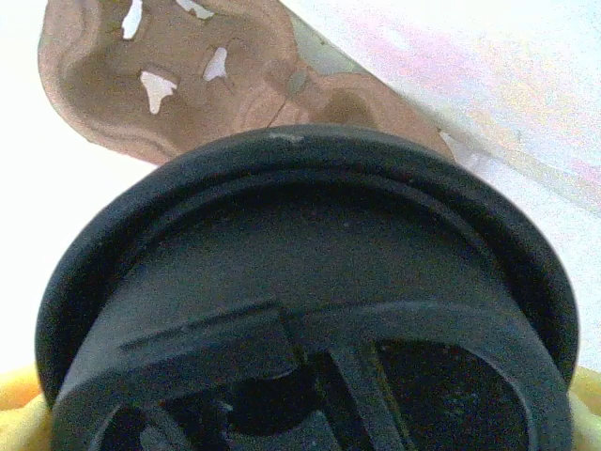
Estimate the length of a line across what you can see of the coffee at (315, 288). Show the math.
True size: about 9.9 cm
Opposite edges: (47, 288), (571, 288)
Size in the image = 571 - 47 = 524 px
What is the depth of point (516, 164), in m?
0.255
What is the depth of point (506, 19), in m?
0.217
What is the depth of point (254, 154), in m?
0.062
